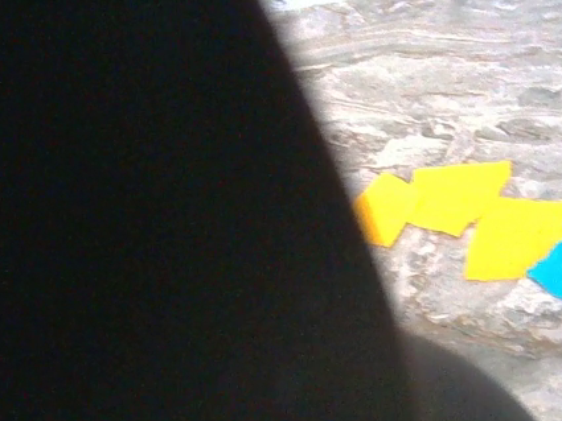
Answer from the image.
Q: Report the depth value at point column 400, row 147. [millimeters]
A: 398
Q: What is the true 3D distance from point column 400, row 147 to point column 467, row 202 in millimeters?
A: 77
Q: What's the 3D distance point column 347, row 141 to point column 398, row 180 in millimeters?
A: 63
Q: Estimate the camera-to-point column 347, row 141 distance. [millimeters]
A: 419
